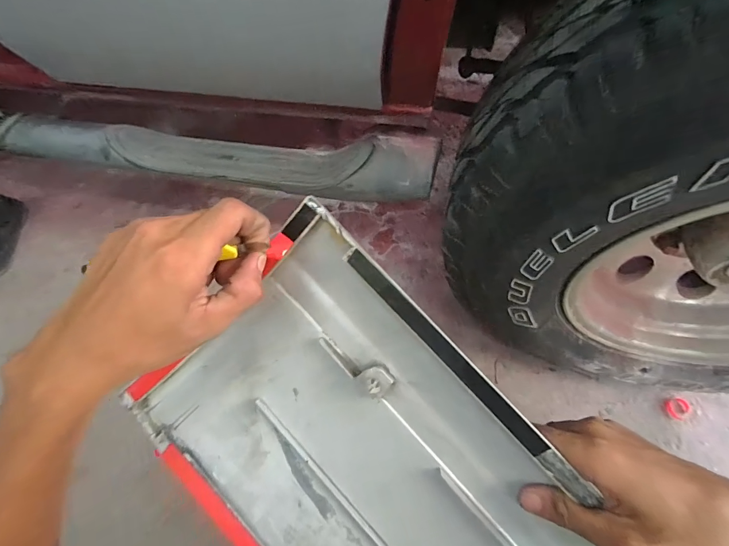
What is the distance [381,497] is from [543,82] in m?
0.393

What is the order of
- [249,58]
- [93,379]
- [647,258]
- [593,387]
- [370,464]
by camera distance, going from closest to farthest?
[93,379] < [370,464] < [647,258] < [249,58] < [593,387]

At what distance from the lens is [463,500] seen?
0.834 feet

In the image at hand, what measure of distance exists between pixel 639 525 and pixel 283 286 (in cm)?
26.8

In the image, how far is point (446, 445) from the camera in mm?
259

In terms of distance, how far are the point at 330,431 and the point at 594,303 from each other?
505 millimetres

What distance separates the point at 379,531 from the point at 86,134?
2.456 feet

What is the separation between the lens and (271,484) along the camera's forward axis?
0.912ft

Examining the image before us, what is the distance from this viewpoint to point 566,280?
1.590ft

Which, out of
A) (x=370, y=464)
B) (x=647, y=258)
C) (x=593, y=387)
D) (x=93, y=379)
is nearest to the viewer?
(x=93, y=379)

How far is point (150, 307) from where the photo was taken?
0.610 ft

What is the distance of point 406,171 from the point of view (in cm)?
52.1

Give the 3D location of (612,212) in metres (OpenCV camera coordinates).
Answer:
(0.245, -0.060, 0.349)

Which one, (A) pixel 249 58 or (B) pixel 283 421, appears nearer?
(B) pixel 283 421

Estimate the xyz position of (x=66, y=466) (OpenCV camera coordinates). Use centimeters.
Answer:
(-18.5, 12.0, 21.9)

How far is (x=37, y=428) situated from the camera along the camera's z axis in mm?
186

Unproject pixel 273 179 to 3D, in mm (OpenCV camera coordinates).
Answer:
(-145, -149, 563)

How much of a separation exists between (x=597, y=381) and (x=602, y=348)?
16.6 centimetres

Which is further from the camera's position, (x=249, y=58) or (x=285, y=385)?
(x=249, y=58)

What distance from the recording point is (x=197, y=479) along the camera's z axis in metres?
0.268

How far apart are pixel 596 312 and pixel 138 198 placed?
1.230 metres

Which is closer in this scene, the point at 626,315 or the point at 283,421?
the point at 283,421

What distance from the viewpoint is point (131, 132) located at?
62.4 centimetres
